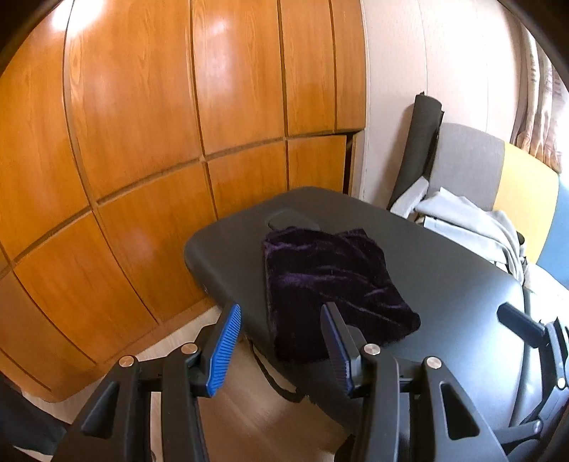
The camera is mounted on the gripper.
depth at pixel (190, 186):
24.7 inches.
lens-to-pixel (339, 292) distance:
13.0 inches.
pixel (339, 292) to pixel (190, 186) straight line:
21.3 inches.
